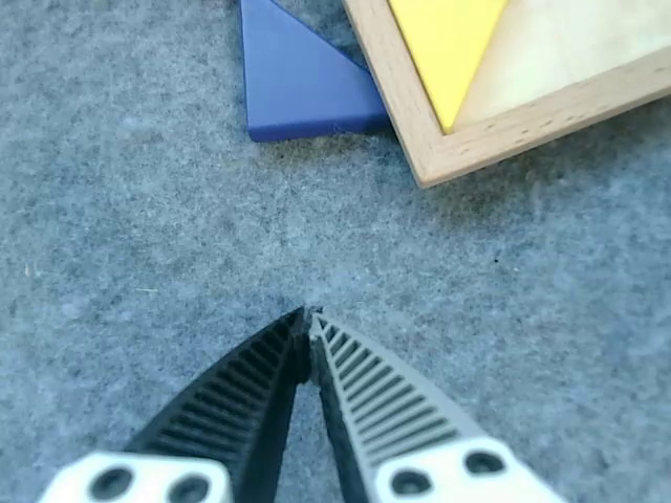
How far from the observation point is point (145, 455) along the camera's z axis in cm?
7.8

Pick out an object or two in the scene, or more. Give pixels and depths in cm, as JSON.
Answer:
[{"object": "dark blue triangle", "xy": [300, 79], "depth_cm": 12.9}]

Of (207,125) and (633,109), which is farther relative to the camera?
(207,125)

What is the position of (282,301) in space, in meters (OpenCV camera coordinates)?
(-0.016, 0.015, 0.136)

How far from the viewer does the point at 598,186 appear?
0.123 meters

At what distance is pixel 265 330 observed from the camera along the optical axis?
0.117m

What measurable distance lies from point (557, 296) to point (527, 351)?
0.64 inches

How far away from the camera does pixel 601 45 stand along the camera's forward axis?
0.116m

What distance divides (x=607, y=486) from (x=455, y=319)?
0.055m

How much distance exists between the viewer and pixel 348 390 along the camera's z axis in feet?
0.312

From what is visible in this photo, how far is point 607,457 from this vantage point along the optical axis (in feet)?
0.390

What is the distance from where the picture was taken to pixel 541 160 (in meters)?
0.126

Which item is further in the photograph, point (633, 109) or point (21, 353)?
point (21, 353)

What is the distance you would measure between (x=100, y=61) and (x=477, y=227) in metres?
0.128

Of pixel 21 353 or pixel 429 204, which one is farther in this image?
pixel 21 353

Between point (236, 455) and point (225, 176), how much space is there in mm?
85

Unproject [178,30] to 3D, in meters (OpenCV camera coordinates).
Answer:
(-0.049, -0.068, 0.147)

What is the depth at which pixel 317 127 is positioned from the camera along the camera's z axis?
12.9cm
